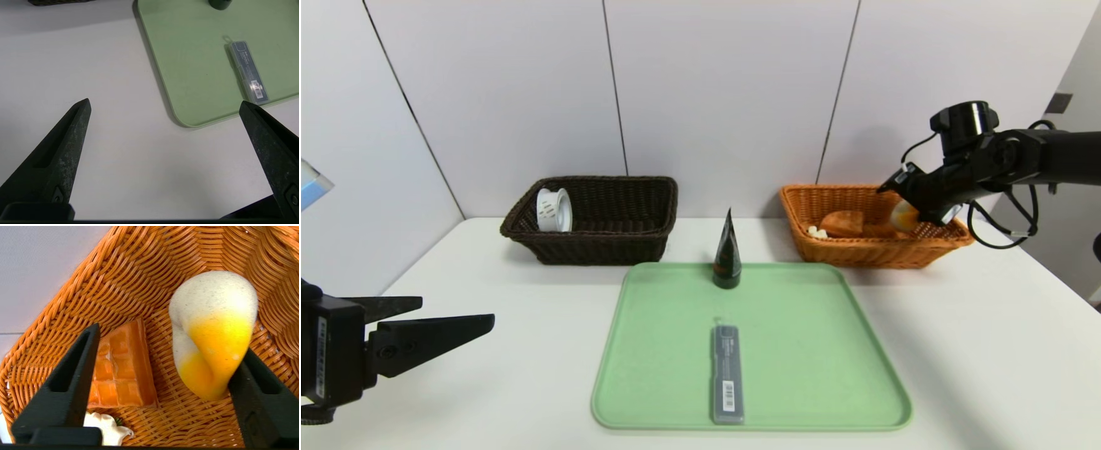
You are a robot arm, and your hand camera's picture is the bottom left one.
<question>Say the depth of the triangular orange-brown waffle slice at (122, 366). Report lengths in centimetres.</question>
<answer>18.8 cm or so.</answer>
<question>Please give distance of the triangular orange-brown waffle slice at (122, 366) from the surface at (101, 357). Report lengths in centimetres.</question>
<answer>Looks like 2.6 cm.</answer>
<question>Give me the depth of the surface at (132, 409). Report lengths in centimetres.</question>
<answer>Somewhere near 22.9 cm.</answer>
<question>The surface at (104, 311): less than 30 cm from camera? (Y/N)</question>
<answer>Y</answer>
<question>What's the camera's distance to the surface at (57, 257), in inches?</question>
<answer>Roughly 5.5 in from the viewpoint.</answer>
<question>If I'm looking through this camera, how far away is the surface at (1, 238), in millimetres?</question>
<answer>It's about 109 mm away.</answer>
